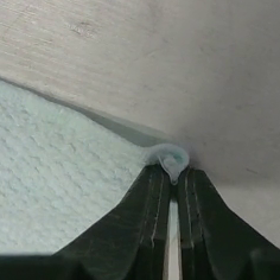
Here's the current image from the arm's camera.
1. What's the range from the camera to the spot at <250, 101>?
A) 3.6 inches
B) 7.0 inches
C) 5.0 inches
C
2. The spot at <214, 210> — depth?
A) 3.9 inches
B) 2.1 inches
A
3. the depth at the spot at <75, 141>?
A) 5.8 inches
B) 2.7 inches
A
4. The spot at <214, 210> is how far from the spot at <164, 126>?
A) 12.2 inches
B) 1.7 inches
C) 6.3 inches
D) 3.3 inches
B
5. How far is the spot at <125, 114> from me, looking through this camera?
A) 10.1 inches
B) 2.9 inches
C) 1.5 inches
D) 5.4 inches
D
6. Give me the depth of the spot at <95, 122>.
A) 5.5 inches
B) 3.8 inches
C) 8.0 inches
A
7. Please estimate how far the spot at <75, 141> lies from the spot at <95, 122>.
0.4 inches.
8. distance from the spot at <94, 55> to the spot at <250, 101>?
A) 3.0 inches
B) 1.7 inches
B
